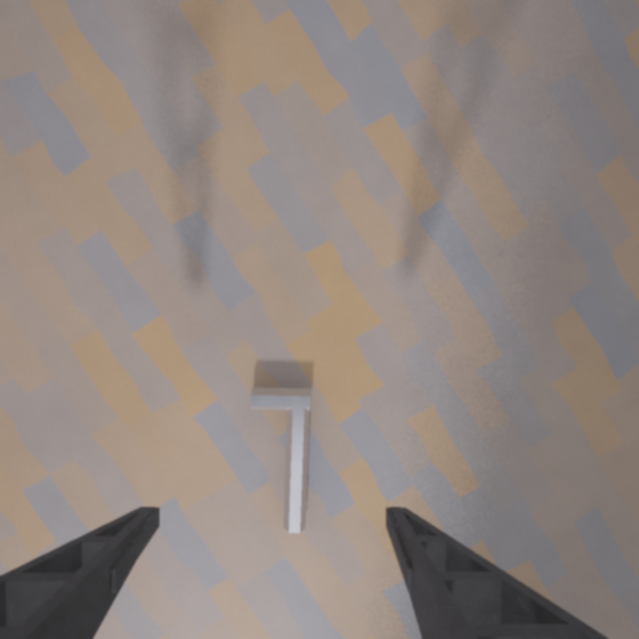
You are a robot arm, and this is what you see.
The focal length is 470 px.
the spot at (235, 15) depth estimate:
16.9cm
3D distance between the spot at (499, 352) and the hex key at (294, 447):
8.7cm
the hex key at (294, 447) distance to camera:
17.3cm
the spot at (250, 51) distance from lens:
17.0cm
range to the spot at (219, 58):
17.0cm
